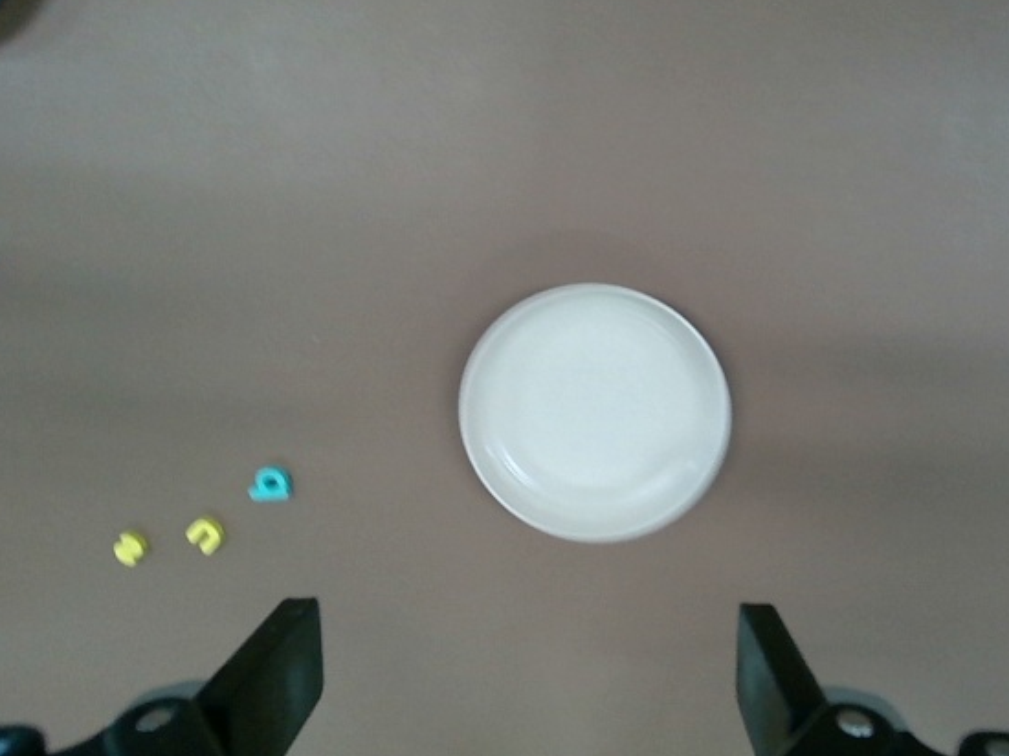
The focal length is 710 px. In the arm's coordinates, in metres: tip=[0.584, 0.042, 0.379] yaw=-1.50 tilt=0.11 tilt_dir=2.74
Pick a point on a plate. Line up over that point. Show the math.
Plate: at (597, 417)
Where the gripper would land: (588, 333)
Gap right in the picture ≈ 0.006 m
Gap up in the picture ≈ -0.066 m
Picture right, in the arm's axes = (cos(yaw), sin(yaw)) = (cos(-1.50), sin(-1.50)) = (0.071, -0.997)
Picture up, in the arm's axes = (-sin(yaw), cos(yaw)) = (0.997, 0.071)
Move = gap right × picture right + gap up × picture up = 0.006 × (0.071, -0.997) + (-0.066) × (0.997, 0.071) = (-0.065, -0.011) m
Target = tip + move = (0.584, 0.042) + (-0.065, -0.011) = (0.519, 0.031) m
Length of the move = √((-0.065)² + (-0.011)²) = 0.066 m
Lined up already (within 0.02 m)? 0.066 ≥ 0.02, so no
